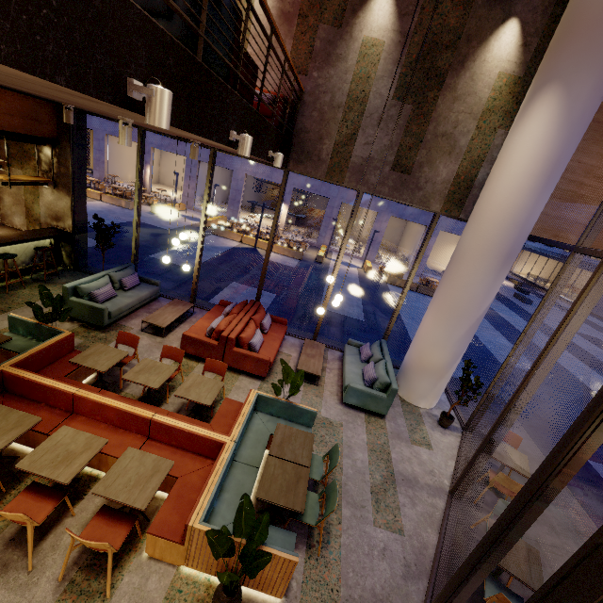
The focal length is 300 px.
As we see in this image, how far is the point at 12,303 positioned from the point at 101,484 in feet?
20.8

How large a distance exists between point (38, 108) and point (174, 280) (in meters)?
6.08

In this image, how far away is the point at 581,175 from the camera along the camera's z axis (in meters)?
6.88

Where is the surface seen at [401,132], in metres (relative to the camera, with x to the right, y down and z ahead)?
(2.36, -3.97, 7.08)

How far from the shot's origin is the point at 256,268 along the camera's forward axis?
15781 mm

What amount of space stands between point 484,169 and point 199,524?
866 cm

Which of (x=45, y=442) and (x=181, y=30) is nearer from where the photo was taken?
(x=181, y=30)

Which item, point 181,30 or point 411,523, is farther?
point 411,523

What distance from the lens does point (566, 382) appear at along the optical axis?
12.7 metres

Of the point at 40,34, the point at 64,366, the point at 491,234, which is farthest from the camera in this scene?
the point at 491,234

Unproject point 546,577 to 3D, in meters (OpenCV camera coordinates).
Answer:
(3.75, 4.21, 4.60)

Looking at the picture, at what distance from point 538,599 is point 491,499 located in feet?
12.9

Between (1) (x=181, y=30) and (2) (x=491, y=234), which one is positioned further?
(2) (x=491, y=234)

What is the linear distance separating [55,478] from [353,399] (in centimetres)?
529

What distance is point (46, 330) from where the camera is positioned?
5.61 m

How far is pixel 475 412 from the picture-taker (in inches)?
278

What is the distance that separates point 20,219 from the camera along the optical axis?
30.3 feet

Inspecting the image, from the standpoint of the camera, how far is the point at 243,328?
24.5 feet

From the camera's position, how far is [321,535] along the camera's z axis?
396 centimetres

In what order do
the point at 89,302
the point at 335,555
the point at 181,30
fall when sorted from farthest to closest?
the point at 89,302, the point at 335,555, the point at 181,30

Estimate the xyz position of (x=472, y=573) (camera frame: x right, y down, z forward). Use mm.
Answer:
(1788, 2842, 3152)

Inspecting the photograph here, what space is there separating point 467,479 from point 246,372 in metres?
4.83

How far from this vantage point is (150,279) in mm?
9070
